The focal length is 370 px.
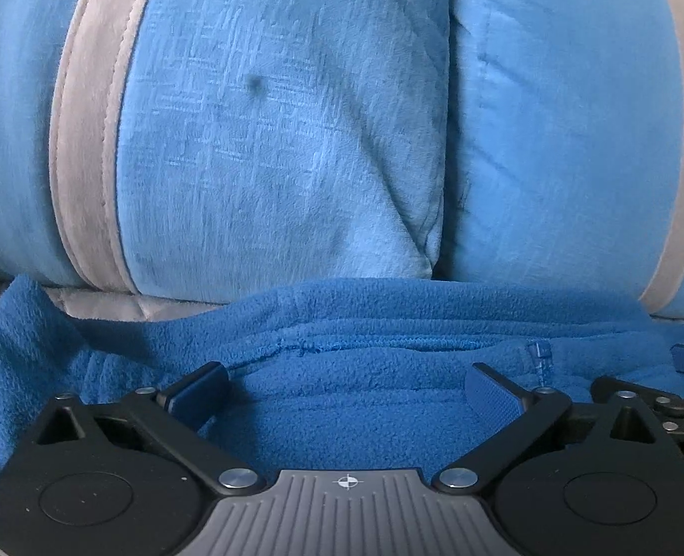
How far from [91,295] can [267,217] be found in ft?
0.410

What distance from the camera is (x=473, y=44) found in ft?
0.547

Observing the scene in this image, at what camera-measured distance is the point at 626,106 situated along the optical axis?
0.528 ft

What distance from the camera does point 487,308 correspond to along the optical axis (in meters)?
0.144

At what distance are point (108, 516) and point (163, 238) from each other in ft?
0.458

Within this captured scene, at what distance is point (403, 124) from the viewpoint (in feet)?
0.513

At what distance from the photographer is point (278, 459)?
108mm

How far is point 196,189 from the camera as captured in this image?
15.1 centimetres

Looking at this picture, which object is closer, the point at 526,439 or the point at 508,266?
the point at 526,439

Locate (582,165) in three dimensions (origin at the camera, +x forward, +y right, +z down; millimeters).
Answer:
(176, 141, -67)

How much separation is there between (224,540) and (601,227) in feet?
0.797

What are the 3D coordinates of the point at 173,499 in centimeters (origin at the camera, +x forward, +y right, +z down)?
(5.1, -2.9, 3.8)

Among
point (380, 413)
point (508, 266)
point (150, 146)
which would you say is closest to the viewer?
point (380, 413)

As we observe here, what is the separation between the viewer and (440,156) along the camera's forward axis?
0.563 feet

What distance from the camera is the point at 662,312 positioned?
0.710 feet

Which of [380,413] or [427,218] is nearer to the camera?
[380,413]

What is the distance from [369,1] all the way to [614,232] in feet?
0.647

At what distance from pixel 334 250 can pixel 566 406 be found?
0.118m

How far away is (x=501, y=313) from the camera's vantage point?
0.146 metres

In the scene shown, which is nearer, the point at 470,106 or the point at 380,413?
the point at 380,413

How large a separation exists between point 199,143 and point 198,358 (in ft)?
0.292

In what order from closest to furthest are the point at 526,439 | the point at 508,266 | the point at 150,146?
the point at 526,439 → the point at 150,146 → the point at 508,266

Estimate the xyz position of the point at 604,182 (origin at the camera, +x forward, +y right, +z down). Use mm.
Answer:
(177, 159, -59)
